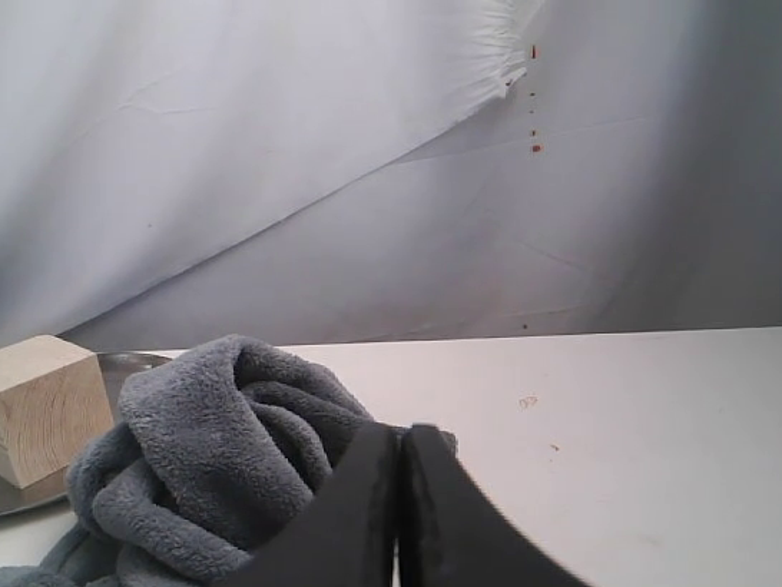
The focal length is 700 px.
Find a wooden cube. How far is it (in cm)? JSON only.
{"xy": [32, 400], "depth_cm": 52.0}
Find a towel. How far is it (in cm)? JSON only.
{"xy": [232, 433], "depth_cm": 37.8}
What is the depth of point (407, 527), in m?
0.099
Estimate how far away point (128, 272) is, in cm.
98.4
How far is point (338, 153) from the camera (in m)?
0.904
